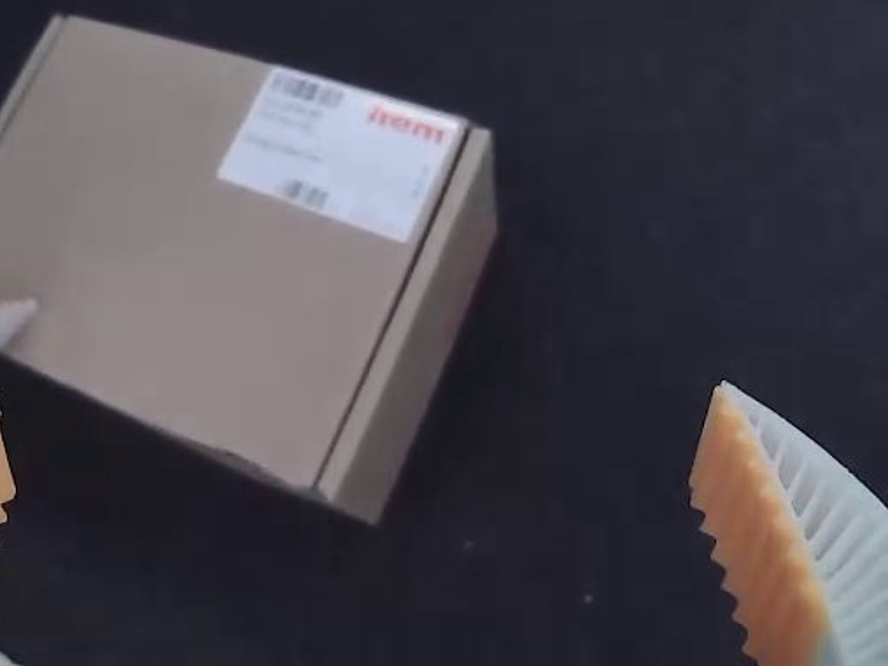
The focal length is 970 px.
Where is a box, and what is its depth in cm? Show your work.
Position in the image: (247, 244)
Endpoints: (140, 420), (284, 68)
Size in pixels = √((284 − 140)² + (420 − 68)²) = 380 px
Physical size ≈ 12.6 cm
Distance = focal length × physical size ÷ size in pixels = 970 × 12.6 ÷ 380 = 32.2 cm
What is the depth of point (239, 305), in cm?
29.5
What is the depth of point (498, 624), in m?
0.332
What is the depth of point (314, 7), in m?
0.445
